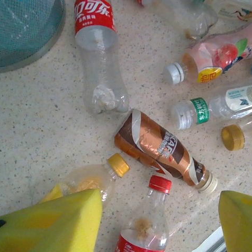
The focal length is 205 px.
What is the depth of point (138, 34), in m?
0.349
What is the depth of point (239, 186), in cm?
33.3
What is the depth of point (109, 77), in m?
0.267
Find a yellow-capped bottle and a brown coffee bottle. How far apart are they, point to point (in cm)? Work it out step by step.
Yellow-capped bottle: pixel (89, 179), depth ~ 27.1 cm
Brown coffee bottle: pixel (159, 149), depth ~ 26.4 cm
Offset in the image plane ~ 10.2 cm
Depth offset = 27.1 - 26.4 = 0.7 cm
Distance = sqrt(offset in the image plane**2 + depth offset**2) = sqrt(10.2**2 + 0.7**2) = 10.2 cm
